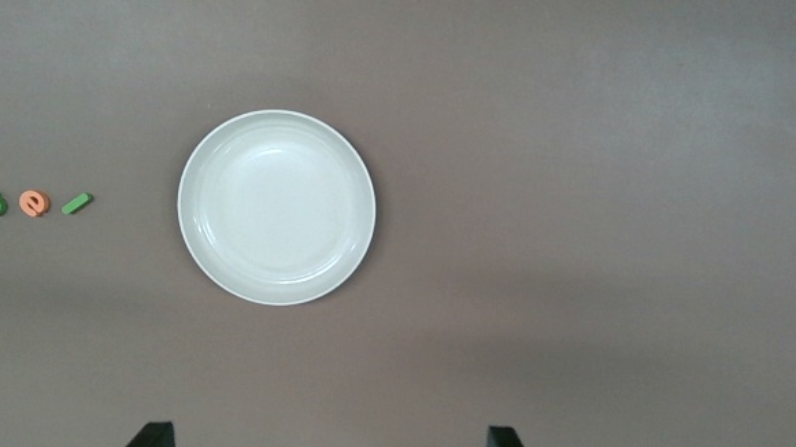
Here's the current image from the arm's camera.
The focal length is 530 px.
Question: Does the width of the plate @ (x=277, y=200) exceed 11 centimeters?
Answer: yep

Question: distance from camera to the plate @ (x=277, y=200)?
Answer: Along the camera's viewing axis, the plate @ (x=277, y=200) is 0.552 meters out.

